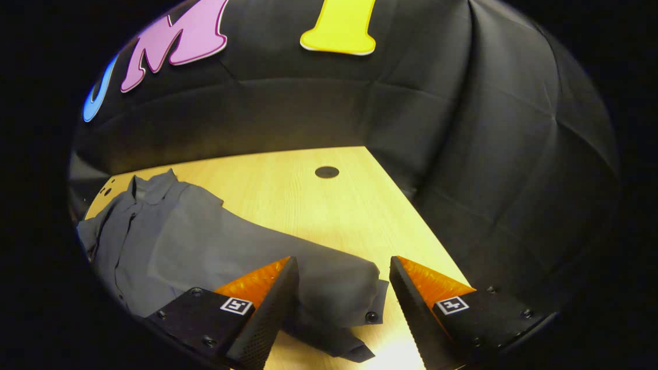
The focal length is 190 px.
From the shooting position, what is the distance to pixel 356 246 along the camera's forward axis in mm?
232

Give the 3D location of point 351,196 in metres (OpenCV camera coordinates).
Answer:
(0.039, 0.024, 0.325)

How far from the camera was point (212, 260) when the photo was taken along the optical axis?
19.1 cm

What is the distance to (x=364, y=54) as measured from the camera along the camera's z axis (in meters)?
0.309

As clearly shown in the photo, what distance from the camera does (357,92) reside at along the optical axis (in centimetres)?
39.0

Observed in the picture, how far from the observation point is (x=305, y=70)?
326mm

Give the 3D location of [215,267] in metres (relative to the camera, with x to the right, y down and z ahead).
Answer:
(-0.146, 0.119, 0.182)

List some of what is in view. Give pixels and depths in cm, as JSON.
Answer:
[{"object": "wooden table", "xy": [328, 200], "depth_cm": 31.7}, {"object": "sleeve cuff", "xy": [369, 296], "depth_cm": 15.7}]

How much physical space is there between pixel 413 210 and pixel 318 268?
194 millimetres

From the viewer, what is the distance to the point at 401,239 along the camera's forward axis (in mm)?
240

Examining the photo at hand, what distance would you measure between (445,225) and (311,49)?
0.591 metres

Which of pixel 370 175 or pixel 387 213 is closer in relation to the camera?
pixel 387 213

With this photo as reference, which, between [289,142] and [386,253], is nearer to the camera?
[386,253]

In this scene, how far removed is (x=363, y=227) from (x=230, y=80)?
1.386ft

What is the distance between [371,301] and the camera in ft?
0.502

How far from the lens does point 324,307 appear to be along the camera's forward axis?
146mm

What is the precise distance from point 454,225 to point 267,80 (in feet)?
1.999
